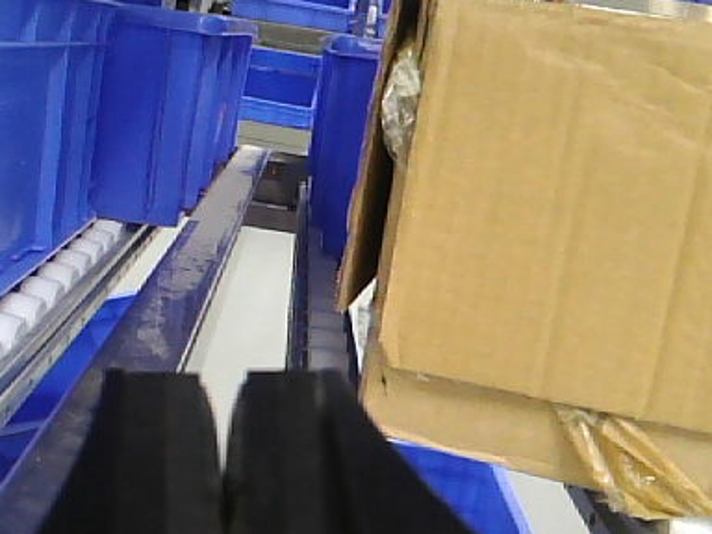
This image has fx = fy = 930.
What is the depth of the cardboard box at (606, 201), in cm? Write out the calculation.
Real size ≈ 18.8 cm
Edge pixels: (568, 481), (632, 16)
Size in the image = √((632 - 568)² + (481 - 16)²) = 469 px
Distance = focal length × real size / size in the image = 930 × 18.8 / 469 = 37.3 cm
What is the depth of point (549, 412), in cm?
38.1
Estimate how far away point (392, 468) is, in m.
0.091
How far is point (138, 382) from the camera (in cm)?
10.5
